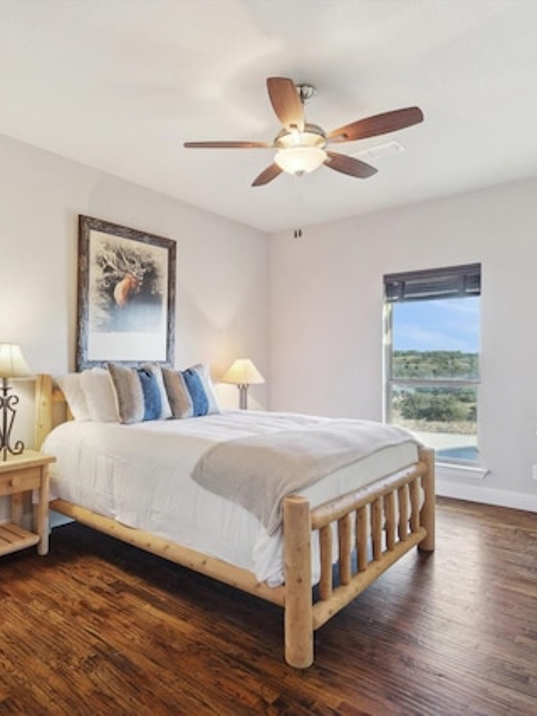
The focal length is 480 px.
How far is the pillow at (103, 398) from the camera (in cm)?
315.8
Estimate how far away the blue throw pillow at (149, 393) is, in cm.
328.3
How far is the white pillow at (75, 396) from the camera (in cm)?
321.9
